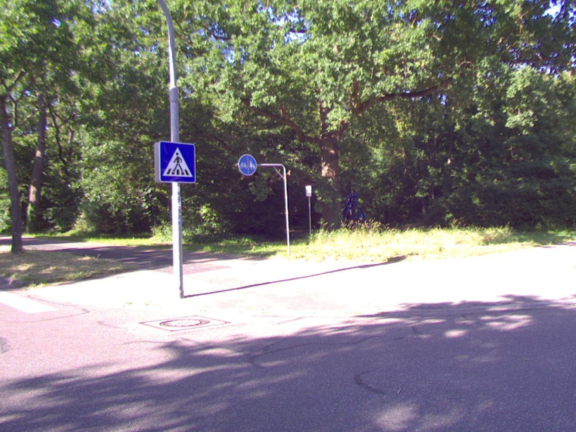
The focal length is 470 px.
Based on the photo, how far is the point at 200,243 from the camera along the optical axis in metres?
22.3

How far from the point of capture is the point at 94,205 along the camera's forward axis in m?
29.6

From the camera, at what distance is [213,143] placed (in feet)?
78.1

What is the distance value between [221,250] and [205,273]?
19.9 feet

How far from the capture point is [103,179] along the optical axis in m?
26.5

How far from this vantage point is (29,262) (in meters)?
15.8

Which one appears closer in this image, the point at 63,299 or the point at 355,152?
the point at 63,299

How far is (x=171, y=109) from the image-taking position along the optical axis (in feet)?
55.9

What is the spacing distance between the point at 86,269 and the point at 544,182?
2448cm

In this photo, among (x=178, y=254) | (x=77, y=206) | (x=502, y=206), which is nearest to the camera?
(x=178, y=254)

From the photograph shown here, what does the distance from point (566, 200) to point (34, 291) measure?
2596cm

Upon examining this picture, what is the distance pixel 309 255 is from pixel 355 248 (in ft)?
9.72

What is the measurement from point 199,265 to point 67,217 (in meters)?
25.5

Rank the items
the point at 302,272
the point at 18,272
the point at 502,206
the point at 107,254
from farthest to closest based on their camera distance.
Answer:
the point at 502,206, the point at 107,254, the point at 18,272, the point at 302,272

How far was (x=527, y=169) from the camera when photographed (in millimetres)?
27452

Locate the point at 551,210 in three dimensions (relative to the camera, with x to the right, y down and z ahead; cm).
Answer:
(1453, -29, 2528)

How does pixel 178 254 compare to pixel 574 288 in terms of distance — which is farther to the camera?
pixel 178 254

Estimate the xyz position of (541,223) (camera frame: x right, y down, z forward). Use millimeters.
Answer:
(14149, 417, 25705)

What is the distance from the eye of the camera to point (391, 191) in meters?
48.3

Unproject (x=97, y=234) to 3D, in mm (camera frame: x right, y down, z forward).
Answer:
(-11234, 1056, 28877)

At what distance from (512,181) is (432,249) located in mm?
13602

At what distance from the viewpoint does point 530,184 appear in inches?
1015

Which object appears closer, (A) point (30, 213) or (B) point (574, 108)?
(B) point (574, 108)
